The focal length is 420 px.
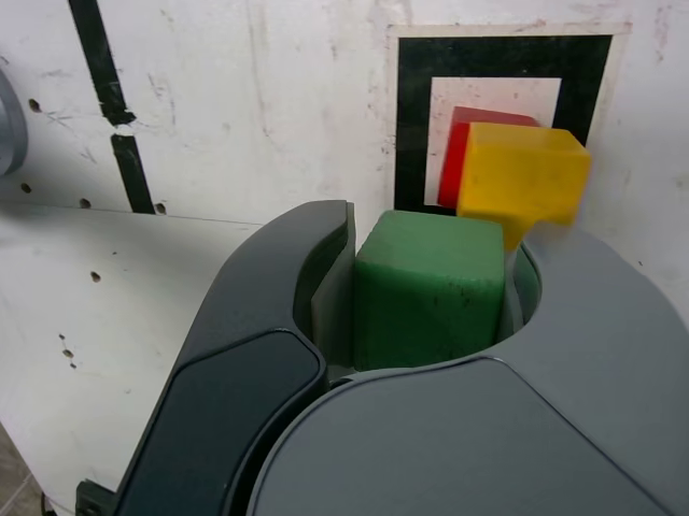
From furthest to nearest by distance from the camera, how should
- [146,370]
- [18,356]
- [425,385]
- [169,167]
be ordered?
1. [18,356]
2. [146,370]
3. [169,167]
4. [425,385]

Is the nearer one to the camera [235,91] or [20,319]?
[235,91]

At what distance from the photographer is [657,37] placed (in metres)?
0.183

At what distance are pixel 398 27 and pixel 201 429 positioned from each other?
20.6 cm

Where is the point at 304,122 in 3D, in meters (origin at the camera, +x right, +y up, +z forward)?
(-0.021, 0.078, 0.241)

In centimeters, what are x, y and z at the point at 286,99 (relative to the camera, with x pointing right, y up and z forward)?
(-3.1, 9.0, 23.7)

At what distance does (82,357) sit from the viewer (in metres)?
0.403

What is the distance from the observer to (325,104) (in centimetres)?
23.3

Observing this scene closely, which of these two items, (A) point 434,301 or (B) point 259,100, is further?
(B) point 259,100

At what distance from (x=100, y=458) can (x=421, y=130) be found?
514mm

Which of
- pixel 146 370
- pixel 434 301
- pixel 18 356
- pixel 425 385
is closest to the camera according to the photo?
pixel 425 385

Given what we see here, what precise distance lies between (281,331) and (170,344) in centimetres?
32.3

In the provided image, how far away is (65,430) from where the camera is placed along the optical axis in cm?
47.5

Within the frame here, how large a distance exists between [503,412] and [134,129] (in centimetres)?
28.5

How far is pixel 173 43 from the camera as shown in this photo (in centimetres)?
23.7

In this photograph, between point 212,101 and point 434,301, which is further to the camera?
point 212,101

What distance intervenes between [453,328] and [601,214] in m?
0.168

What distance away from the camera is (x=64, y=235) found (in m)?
0.333

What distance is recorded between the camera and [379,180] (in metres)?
0.247

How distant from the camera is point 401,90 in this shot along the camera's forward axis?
22.0 cm

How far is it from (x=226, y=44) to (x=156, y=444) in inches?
8.91

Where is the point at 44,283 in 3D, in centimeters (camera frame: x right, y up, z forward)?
(-26.2, -2.2, 36.7)

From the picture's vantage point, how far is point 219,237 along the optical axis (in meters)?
0.295
